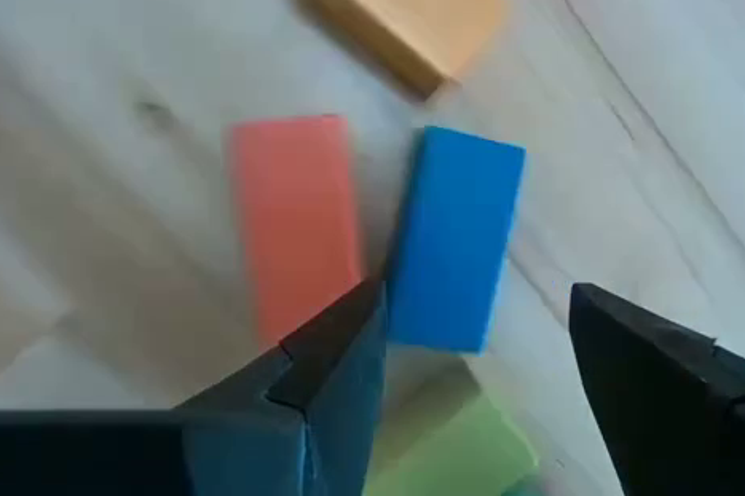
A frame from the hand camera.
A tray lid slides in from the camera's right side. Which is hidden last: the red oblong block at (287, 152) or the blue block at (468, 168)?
the red oblong block
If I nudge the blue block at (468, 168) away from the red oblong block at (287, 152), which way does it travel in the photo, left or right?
right
